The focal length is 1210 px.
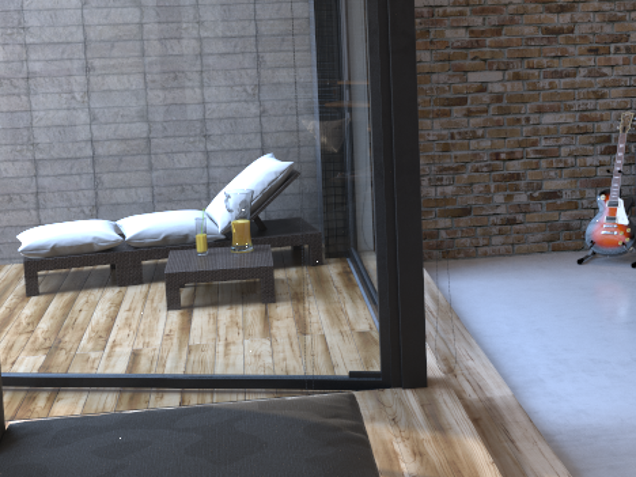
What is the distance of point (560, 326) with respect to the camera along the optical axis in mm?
6185

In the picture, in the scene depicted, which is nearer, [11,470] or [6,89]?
[11,470]

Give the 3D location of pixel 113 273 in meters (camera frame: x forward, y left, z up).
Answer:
(4.97, 0.81, -0.14)

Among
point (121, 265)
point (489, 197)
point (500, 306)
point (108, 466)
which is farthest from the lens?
point (489, 197)

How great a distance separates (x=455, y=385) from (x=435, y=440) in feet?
2.94

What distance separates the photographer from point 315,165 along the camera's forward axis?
4.69 meters

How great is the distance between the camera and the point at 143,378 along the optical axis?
5.02m

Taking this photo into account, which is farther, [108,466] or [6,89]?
[6,89]

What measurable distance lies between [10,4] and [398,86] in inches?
61.9

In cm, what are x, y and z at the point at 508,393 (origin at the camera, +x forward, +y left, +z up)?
(492, -78, -63)

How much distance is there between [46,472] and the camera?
316 cm

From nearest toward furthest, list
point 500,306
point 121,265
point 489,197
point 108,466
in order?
point 108,466 → point 121,265 → point 500,306 → point 489,197

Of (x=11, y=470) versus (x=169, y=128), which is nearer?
(x=11, y=470)

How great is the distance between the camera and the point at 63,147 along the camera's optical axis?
4.91 metres

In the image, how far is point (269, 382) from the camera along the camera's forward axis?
490 cm

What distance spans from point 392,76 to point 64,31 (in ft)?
4.31

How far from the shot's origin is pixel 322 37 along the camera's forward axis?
4.58m

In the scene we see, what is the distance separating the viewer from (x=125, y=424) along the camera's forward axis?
3448 millimetres

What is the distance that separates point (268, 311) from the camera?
4.86 metres

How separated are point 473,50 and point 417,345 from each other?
11.0ft

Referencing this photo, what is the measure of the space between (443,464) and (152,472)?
123 cm

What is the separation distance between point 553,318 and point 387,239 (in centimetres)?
200

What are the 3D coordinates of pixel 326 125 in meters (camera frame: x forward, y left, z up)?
(4.65, -0.03, 0.44)
